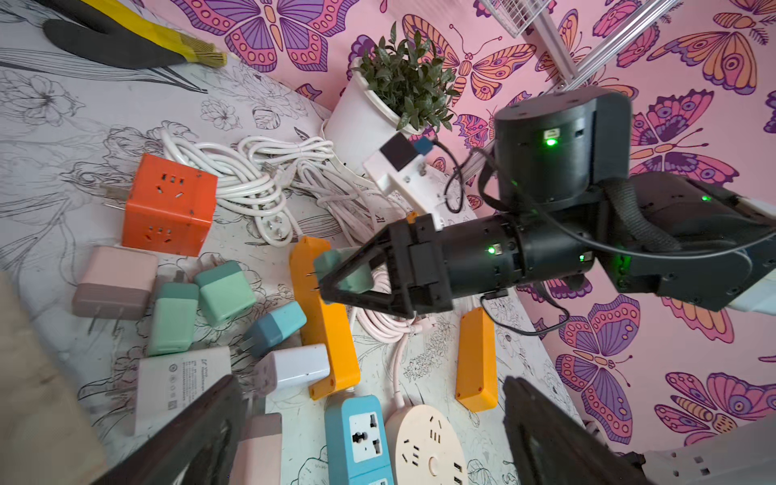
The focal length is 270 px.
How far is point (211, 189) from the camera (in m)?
0.255
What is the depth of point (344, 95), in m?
0.490
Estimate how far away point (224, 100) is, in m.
0.415
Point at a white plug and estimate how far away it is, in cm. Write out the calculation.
Pixel: (297, 366)
Endpoints: (253, 377), (328, 357)
Span in the image = sqrt((328 - 253)^2 + (377 - 357)^2) = 78 px
Actual span: about 6.6 cm
Depth = focal length * actual span / span in the image = 270 * 6.6 / 78 = 22.8 cm
